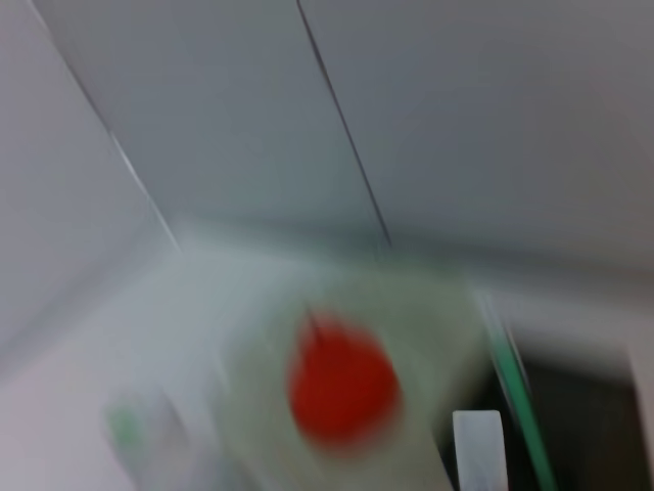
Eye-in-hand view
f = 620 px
Checking: how far is the point at <155, 42> from my camera right now? No need to be exact. Spell it out.
Six hundred ninety-nine millimetres.
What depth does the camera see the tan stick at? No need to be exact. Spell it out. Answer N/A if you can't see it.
N/A
is there a green stick here
Return a boolean.
True
Less than 800 millimetres between the lens and the point at <357, 89>? Return a boolean.
True
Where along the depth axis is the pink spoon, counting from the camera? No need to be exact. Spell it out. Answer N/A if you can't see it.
N/A
